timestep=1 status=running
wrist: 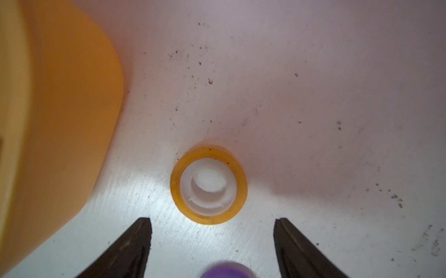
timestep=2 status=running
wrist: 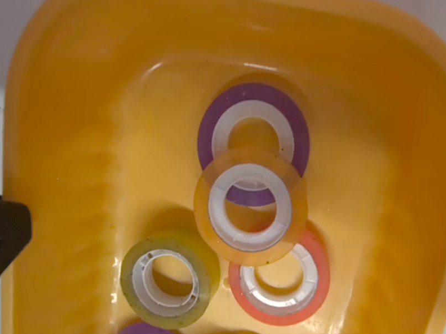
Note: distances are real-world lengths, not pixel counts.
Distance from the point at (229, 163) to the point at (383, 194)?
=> 7.6 centimetres
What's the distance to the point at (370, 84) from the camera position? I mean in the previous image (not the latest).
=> 9.8 centimetres
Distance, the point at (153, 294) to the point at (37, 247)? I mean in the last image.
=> 6.0 centimetres
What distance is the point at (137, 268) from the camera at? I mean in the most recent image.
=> 19.5 centimetres
